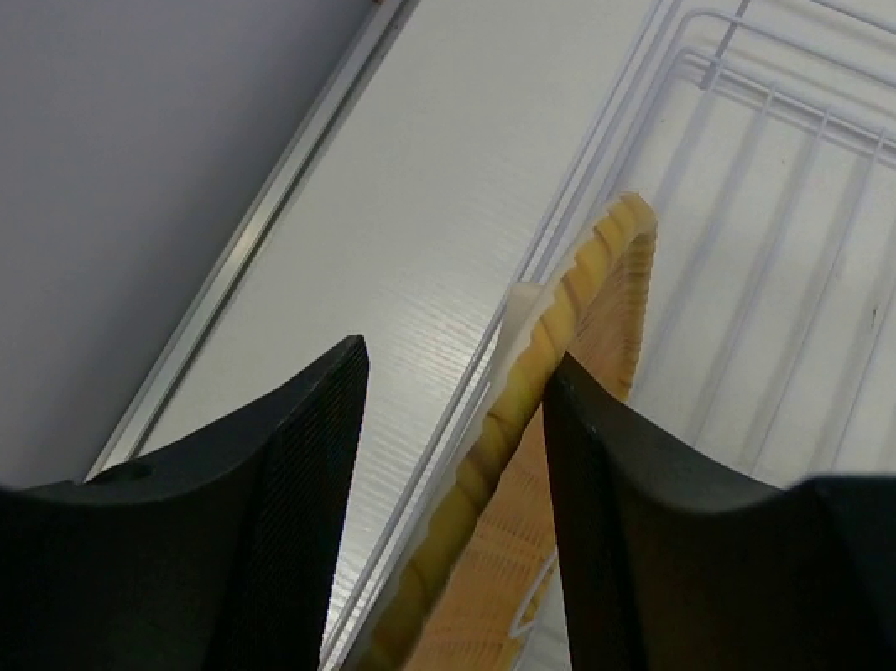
### Suppose a camera move to centre the dish rack @ (809, 109) is too small. Which side of centre will the dish rack @ (809, 109) still be on, right or left?
right

### If I pad the canvas so the dish rack @ (809, 109) ends up centred, which side needs no padding, left or right?
left

